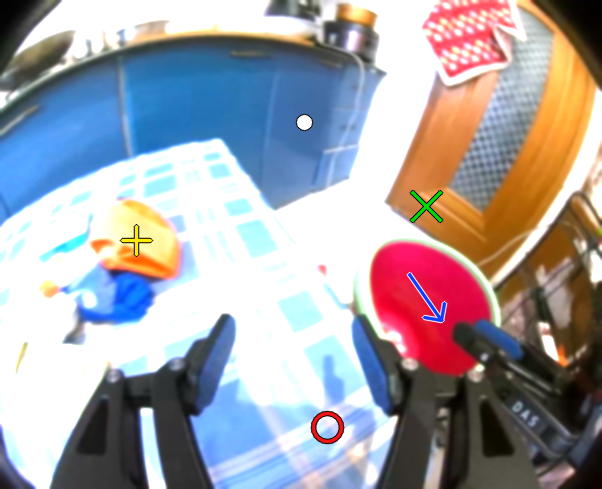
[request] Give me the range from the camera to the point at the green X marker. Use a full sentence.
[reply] As far as I can tell, the point at the green X marker is 116.6cm from the camera.
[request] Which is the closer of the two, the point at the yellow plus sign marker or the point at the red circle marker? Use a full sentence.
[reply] Depth-wise, of the point at the yellow plus sign marker and the point at the red circle marker, the nearer is the point at the red circle marker.
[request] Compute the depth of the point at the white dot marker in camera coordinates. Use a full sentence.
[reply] In camera coordinates, the point at the white dot marker has a depth of 84.0cm.
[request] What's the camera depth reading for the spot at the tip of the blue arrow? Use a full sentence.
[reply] Looking through the camera, the spot at the tip of the blue arrow is about 38.3cm away.
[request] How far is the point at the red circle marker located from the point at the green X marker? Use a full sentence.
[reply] In the real scene, the point at the red circle marker and the point at the green X marker are separated by 132.3cm, point to point.
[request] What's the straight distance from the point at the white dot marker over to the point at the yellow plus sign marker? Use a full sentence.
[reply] The distance of the point at the white dot marker from the point at the yellow plus sign marker is about 88.0cm.
